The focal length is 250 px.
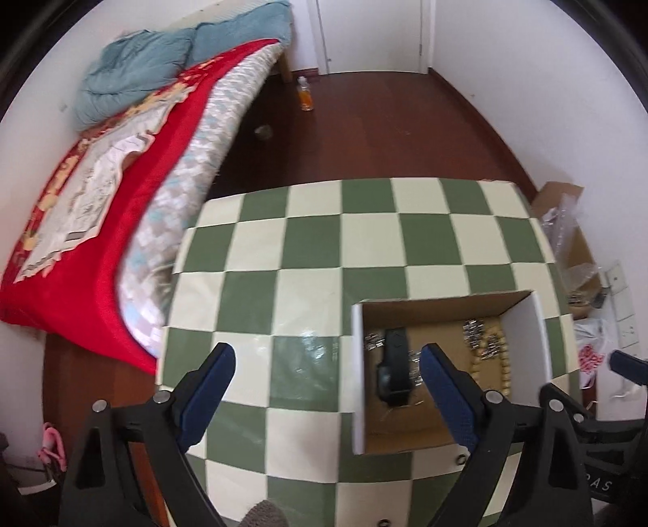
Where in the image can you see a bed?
(101, 203)

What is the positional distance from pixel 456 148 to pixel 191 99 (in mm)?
1161

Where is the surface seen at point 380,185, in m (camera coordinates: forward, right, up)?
(0.338, 0.079, 0.130)

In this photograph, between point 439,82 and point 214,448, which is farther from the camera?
point 439,82

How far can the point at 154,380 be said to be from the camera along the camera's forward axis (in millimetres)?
675

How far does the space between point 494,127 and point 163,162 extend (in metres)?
1.496

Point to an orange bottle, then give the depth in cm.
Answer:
(305,95), 117.7 cm

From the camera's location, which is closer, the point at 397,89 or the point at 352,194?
the point at 352,194

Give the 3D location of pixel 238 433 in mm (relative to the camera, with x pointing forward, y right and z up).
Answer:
(216, -94, -171)

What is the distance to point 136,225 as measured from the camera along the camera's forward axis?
329mm

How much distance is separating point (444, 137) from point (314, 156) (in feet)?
2.276

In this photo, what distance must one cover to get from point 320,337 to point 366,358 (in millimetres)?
53

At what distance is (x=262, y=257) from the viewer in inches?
12.10

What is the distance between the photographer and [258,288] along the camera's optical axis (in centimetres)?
28.8

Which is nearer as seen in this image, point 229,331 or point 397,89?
point 229,331

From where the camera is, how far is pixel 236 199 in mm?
361

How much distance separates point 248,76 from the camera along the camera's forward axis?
691 mm

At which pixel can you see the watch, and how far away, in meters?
(395,371), 0.186 meters

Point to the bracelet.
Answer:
(503, 353)

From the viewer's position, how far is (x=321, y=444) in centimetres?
20.6

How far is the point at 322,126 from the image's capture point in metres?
1.165
